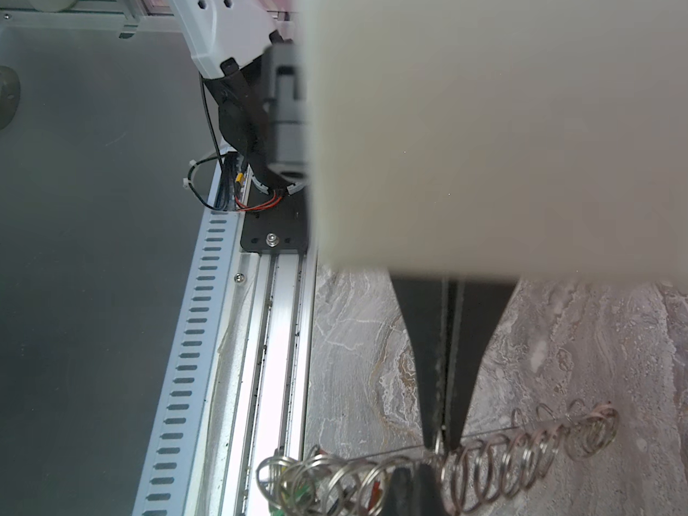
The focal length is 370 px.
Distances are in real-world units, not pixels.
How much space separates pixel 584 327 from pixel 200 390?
0.379m

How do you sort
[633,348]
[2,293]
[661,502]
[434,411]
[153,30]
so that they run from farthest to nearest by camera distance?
[153,30] → [2,293] → [633,348] → [661,502] → [434,411]

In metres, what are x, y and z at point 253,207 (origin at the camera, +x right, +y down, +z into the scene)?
(-0.095, -0.052, 0.438)

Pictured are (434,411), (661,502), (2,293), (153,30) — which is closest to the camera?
(434,411)

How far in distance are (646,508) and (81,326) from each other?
54.0cm

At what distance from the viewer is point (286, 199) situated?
0.442 m

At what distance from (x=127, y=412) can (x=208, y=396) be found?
68 millimetres

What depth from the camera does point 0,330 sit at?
0.409m

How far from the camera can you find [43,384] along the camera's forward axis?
0.380 m

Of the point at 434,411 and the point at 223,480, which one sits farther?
the point at 223,480

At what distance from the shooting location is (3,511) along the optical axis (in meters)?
0.335

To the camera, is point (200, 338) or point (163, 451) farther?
point (200, 338)

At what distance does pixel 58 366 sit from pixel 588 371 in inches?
19.65

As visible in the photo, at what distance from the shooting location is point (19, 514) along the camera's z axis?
33.3 centimetres

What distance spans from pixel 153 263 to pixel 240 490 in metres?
0.234

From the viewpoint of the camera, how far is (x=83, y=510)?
0.328 meters

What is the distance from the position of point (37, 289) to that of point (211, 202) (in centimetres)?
17.8

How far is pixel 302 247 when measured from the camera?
1.357ft

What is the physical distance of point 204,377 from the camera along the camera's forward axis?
1.201ft

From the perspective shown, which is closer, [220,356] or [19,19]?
[220,356]

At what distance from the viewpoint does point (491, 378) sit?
33.0cm

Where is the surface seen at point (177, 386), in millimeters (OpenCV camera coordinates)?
(-147, 111, 366)

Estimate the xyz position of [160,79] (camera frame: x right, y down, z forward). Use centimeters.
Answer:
(-23.9, -22.6, 56.5)
